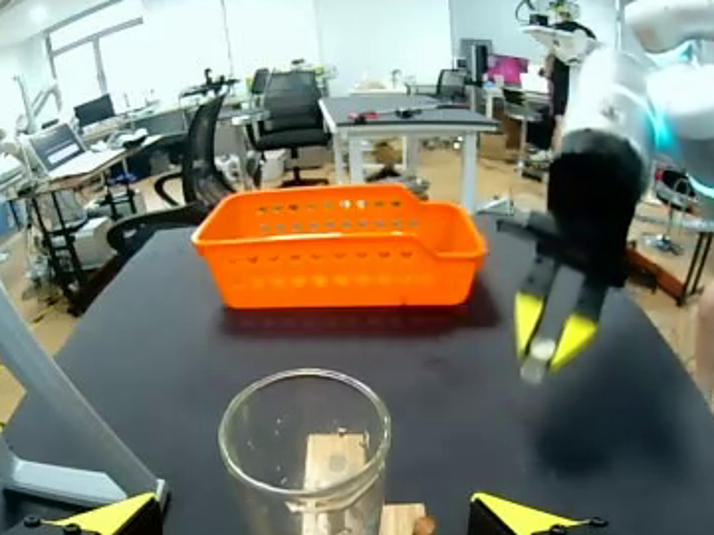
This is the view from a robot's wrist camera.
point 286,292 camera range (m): 0.43
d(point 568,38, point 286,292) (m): 2.16
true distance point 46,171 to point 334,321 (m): 1.85
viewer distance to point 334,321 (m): 0.42
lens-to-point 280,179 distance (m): 3.40
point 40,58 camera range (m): 4.42
